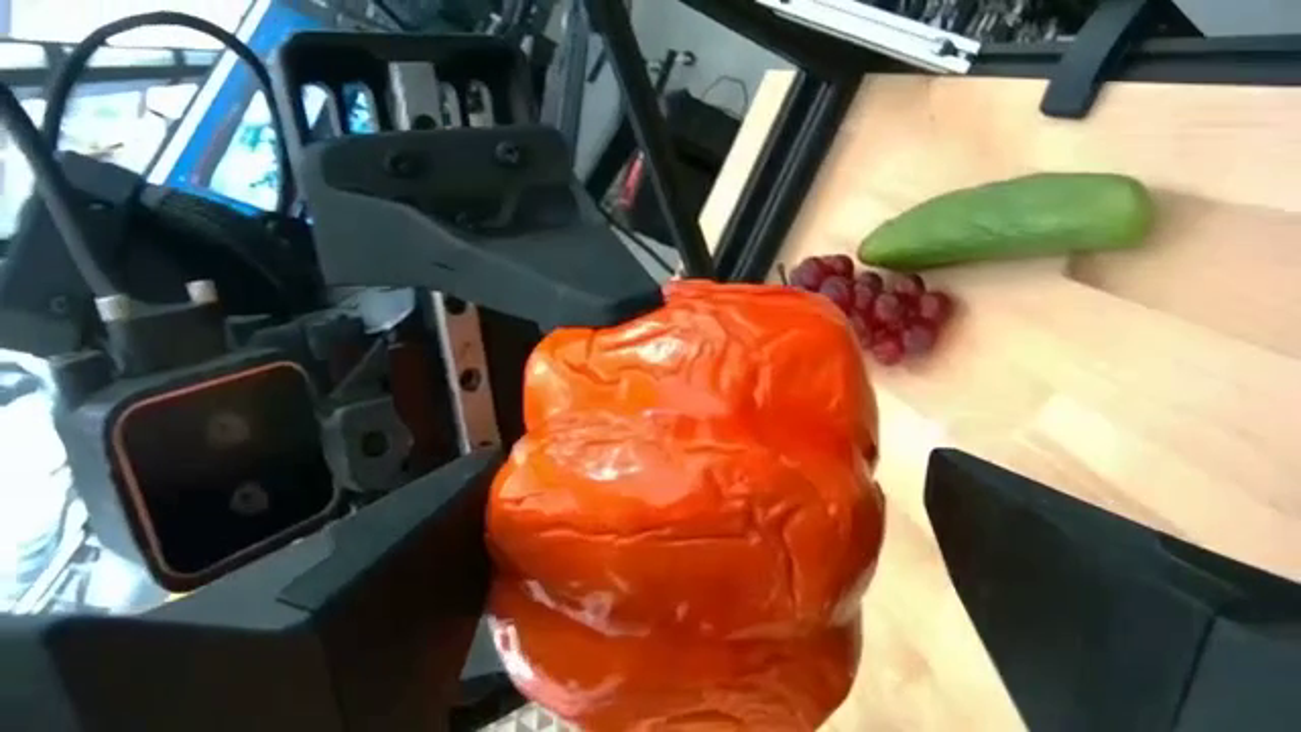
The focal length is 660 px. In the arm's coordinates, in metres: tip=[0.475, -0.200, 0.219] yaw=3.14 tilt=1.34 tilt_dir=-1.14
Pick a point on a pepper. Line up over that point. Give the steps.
Pepper: pixel (692, 511)
Going straight down, the gripper lands at: (716, 487)
Error right in the picture ≈ 0.017 m (as if seen from straight overhead; perspective puts the point's pixel left of the landing spot)
Error up in the picture ≈ -0.018 m
Picture right, in the arm's axes = (cos(yaw), sin(yaw)) = (cos(3.14), sin(3.14)) = (-1.000, 0.002)
Picture up, in the arm's axes = (-sin(yaw), cos(yaw)) = (-0.002, -1.000)
Move = error right × picture right + error up × picture up = 0.017 × (-1.000, 0.002) + (-0.018) × (-0.002, -1.000) = (-0.017, 0.018) m
New position = tip + move = (0.475, -0.200) + (-0.017, 0.018) = (0.458, -0.182) m
Distance to move = √((-0.017)² + 0.018²) = 0.025 m
Already lined up (within 0.02 m)? 0.025 ≥ 0.02, so no
